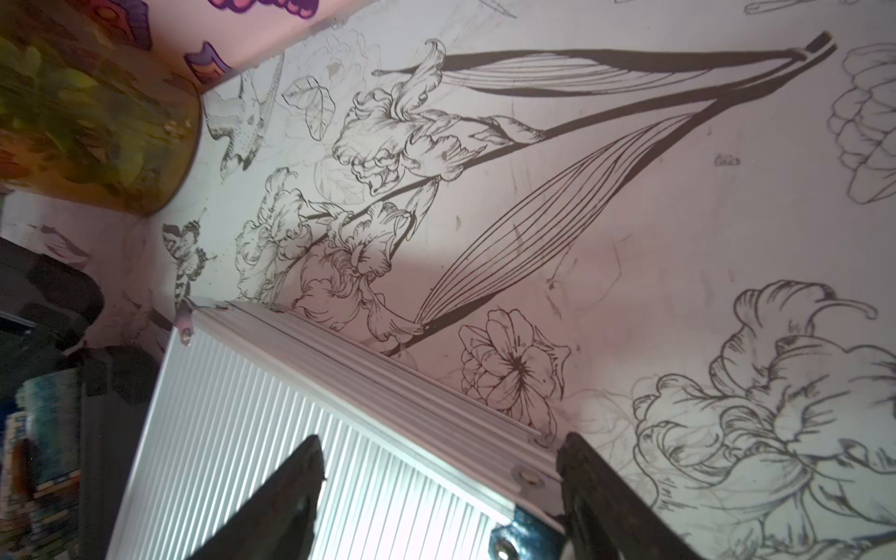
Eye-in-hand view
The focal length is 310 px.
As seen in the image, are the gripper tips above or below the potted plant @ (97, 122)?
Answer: In the image, the gripper tips are below the potted plant @ (97, 122).
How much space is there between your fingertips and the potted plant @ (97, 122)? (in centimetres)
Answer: Measured from the fingertips, the potted plant @ (97, 122) is 36.6 cm away.
